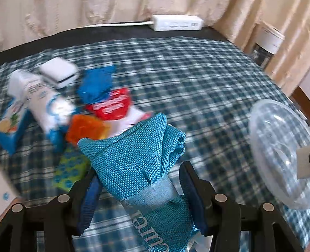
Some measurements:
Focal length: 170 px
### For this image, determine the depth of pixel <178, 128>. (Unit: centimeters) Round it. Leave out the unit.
25

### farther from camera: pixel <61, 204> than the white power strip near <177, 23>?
No.

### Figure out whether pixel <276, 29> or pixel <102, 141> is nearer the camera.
pixel <102, 141>

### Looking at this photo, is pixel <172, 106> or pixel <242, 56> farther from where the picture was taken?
pixel <242, 56>

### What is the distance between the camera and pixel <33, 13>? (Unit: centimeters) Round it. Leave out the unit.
27

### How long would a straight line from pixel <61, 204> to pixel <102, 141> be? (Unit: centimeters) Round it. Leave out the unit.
5

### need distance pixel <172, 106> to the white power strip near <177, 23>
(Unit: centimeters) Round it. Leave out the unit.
34

